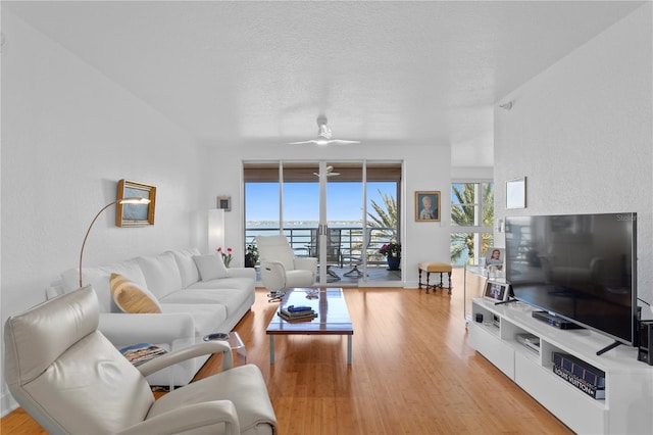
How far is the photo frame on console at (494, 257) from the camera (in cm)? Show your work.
Edge pixels: (498, 247), (498, 269)
True size: about 22.9 cm
Size in the image = 269 - 247 = 22 px
Focal length: about 380 px
Distance from the camera = focal length * true size / size in the image = 380 * 22.9 / 22 = 395.5 cm
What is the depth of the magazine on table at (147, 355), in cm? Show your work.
Edge pixels: (127, 360), (167, 345)
True size: about 25.7 cm
Size in the image = sqrt((167 - 127)^2 + (360 - 345)^2) = 43 px
Distance from the camera = focal length * true size / size in the image = 380 * 25.7 / 43 = 227.1 cm
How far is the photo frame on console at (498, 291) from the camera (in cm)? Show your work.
Edge pixels: (483, 291), (509, 291)
True size: about 24.8 cm
Size in the image = 509 - 483 = 26 px
Distance from the camera = focal length * true size / size in the image = 380 * 24.8 / 26 = 362.5 cm
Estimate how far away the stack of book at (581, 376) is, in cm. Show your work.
Edge pixels: (552, 356), (605, 389)
True size: about 36.6 cm
Size in the image = sqrt((605 - 552)^2 + (389 - 356)^2) = 62 px
Distance from the camera = focal length * true size / size in the image = 380 * 36.6 / 62 = 224.3 cm
